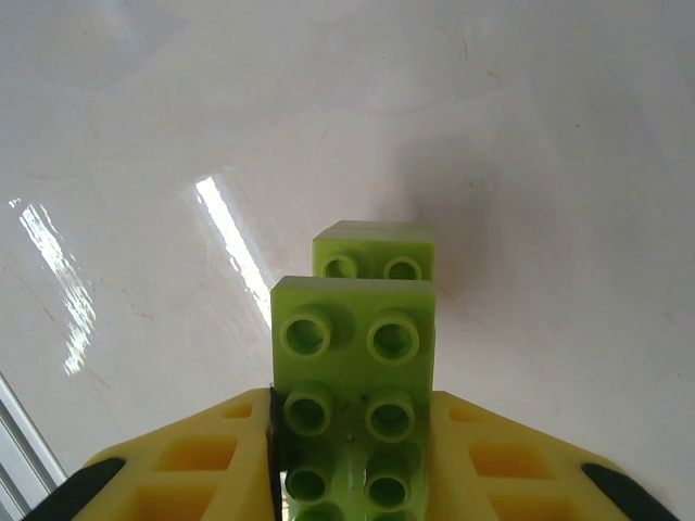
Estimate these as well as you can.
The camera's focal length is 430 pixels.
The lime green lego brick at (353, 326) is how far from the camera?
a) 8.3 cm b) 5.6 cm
a)
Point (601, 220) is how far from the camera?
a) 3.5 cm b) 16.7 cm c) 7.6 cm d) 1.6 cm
b)
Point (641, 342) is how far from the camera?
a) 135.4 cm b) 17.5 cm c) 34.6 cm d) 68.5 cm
b)
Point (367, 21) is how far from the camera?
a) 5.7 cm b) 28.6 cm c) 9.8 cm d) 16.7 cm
d)
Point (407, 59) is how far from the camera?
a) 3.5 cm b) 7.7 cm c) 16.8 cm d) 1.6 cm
c)
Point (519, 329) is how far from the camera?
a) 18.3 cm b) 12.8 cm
a)
